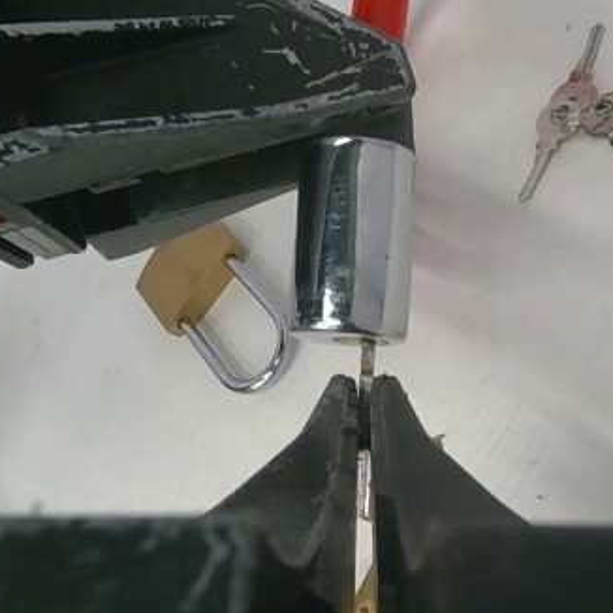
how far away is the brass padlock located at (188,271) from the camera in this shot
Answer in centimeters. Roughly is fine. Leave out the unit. 37
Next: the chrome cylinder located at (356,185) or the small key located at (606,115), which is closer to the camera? chrome cylinder
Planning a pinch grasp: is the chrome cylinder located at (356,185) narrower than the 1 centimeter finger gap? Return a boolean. false
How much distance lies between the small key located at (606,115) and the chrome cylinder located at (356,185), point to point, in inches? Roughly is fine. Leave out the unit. 7
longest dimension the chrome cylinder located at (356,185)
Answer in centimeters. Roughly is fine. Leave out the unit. 4
